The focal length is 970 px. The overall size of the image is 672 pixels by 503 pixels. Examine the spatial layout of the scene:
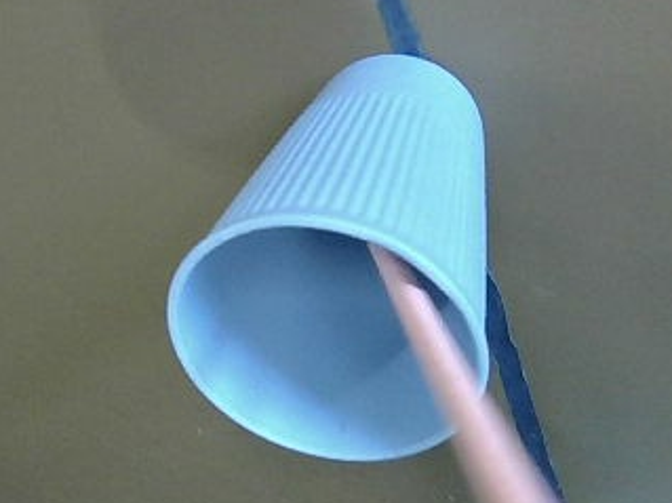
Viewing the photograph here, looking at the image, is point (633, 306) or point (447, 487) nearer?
point (633, 306)

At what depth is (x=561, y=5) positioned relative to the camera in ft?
0.959

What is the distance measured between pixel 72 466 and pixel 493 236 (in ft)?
0.871

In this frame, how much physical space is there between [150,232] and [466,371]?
7.55 inches

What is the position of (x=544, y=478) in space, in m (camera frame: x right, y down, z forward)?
(0.088, 0.096, 0.412)

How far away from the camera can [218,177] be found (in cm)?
35.7

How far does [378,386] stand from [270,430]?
0.113 ft

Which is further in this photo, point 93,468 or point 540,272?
point 93,468

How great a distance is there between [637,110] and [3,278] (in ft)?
0.865

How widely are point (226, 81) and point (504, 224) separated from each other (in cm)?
10.6

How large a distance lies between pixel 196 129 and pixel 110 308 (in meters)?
0.105

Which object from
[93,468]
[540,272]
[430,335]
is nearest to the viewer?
[430,335]

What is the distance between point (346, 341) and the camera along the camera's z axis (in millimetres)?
297

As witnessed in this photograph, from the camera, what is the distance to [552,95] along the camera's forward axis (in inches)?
12.18

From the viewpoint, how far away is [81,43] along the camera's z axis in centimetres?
33.5

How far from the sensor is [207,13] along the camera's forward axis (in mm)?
318

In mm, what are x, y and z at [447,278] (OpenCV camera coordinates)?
(25, 6, 226)

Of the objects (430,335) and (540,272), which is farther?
(540,272)

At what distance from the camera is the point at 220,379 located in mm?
272

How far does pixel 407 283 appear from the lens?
9.24 inches

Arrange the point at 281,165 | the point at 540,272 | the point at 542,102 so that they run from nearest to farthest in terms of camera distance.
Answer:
the point at 281,165
the point at 542,102
the point at 540,272

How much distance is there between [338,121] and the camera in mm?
271

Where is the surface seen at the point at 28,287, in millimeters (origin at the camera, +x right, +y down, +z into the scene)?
(-133, 15, 414)
